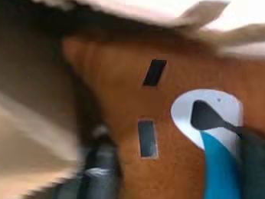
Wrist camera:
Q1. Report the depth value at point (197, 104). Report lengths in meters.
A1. 0.092 m.

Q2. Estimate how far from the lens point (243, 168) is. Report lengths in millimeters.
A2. 87 mm.

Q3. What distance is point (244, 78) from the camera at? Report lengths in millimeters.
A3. 97 mm.

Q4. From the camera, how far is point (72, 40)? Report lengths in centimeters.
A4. 10.1 cm.

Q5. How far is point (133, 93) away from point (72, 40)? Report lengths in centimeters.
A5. 2.8 cm.

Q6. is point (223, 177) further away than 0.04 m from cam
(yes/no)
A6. Yes.

